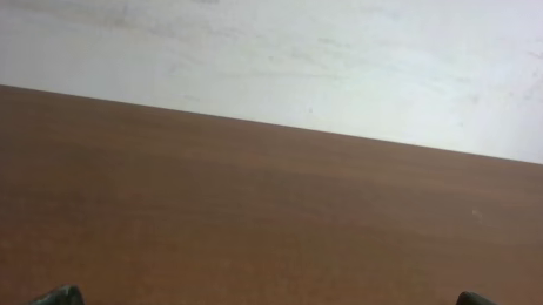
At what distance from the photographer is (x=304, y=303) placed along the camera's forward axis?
31.4cm

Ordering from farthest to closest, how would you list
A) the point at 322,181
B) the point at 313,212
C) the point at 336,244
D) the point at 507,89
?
the point at 507,89, the point at 322,181, the point at 313,212, the point at 336,244

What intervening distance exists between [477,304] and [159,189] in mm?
380

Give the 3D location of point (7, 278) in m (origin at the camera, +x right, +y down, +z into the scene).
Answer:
(-0.200, 0.096, 0.284)

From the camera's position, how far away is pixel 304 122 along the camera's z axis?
638 millimetres

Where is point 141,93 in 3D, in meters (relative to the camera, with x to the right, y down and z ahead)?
(-0.203, -0.092, 0.603)

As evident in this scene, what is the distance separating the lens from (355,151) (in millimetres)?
597

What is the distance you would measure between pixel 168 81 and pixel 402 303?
45.3 cm

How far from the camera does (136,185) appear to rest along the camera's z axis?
42.0cm

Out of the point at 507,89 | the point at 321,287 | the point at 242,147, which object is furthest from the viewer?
the point at 507,89

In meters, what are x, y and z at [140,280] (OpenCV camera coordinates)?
(-0.107, 0.105, 0.305)

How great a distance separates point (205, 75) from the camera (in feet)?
1.95

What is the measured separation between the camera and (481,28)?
0.58m

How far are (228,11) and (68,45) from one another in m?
0.24

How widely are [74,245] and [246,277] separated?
0.15 m

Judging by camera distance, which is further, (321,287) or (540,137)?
(540,137)

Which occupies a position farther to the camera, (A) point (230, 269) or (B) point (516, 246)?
(B) point (516, 246)

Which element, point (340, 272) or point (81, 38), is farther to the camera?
point (81, 38)

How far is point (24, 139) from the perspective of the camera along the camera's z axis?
0.46 metres

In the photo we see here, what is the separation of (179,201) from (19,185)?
15.9 centimetres

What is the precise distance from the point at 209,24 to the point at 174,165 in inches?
8.77

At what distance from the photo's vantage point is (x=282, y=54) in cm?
58.5

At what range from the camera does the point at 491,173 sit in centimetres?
62.2
